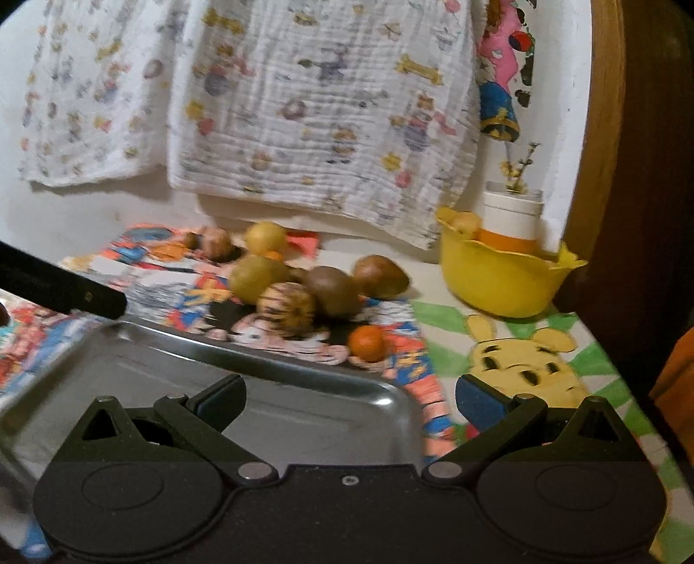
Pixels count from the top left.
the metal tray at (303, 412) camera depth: 22 cm
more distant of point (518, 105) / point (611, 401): Point (518, 105)
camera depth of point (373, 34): 35 cm
